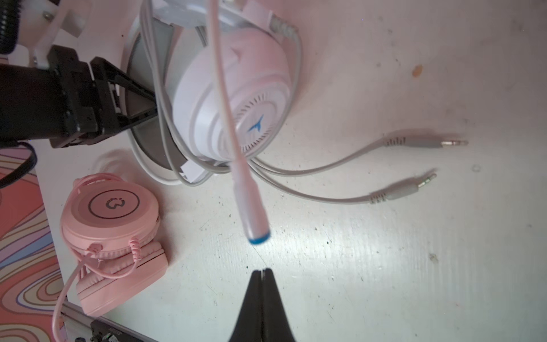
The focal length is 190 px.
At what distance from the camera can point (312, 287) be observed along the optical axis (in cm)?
20.2

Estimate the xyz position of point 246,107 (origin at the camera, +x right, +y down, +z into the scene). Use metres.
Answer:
(-0.011, -0.037, 0.122)

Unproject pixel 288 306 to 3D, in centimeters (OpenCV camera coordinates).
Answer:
(0.9, 4.6, 6.9)

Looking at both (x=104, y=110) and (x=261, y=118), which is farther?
(x=104, y=110)

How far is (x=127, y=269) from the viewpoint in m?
0.23

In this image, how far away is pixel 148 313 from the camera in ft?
1.15

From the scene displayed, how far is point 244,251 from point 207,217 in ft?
0.21

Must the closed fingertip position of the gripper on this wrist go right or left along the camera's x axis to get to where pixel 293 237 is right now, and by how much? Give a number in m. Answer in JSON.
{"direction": "right", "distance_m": 0.034}

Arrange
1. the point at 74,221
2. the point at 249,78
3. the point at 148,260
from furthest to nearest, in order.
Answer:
the point at 148,260, the point at 74,221, the point at 249,78

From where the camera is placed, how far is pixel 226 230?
24.3cm

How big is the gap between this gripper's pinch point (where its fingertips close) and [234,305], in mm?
202

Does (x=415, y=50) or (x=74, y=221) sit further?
(x=74, y=221)

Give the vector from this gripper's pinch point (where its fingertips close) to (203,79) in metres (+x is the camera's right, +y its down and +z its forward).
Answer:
(-0.033, -0.099, 0.017)

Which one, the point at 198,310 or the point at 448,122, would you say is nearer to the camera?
the point at 448,122

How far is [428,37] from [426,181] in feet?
0.32

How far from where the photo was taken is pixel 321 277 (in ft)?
0.64

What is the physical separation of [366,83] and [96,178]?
13.82 inches

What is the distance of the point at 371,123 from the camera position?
159 mm

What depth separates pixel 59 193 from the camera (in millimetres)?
452

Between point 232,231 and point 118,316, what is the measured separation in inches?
15.07

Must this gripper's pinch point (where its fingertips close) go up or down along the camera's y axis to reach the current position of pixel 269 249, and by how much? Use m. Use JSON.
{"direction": "down", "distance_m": 0.035}

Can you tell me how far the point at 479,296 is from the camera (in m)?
0.14

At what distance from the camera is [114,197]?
25.2 centimetres

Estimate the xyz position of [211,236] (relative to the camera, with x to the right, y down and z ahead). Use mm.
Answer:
(-68, 84, 255)

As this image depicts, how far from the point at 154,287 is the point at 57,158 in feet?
1.19

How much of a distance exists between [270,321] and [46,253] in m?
0.80

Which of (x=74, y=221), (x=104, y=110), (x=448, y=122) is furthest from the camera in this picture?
(x=74, y=221)
